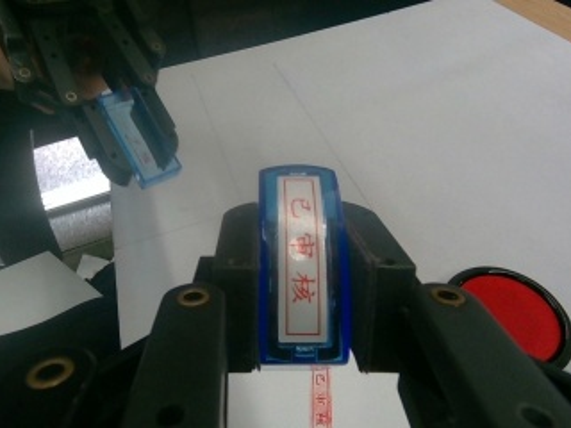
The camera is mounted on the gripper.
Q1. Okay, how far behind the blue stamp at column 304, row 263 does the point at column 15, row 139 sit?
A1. About 27.2 centimeters

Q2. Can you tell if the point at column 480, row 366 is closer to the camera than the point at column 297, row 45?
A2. Yes

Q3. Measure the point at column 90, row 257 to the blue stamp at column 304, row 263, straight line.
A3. About 112.9 centimeters

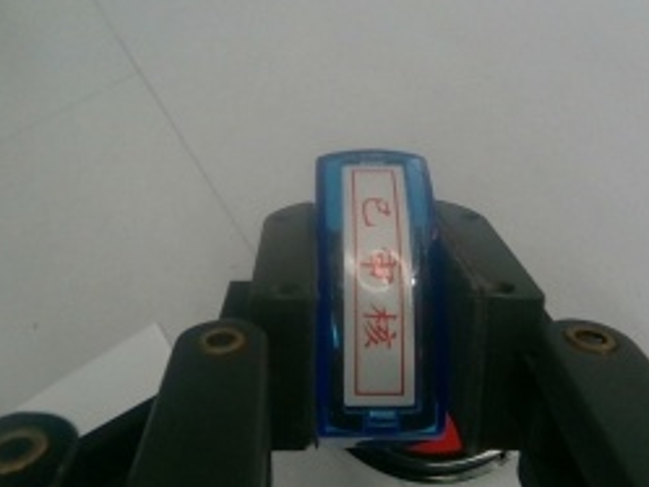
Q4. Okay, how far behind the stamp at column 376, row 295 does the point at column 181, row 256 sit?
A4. About 10.2 centimeters

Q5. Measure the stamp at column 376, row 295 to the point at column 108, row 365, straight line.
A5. About 11.8 centimeters

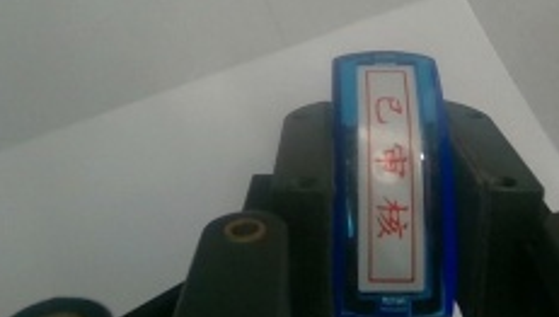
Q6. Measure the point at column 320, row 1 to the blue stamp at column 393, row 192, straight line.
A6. About 9.3 centimeters

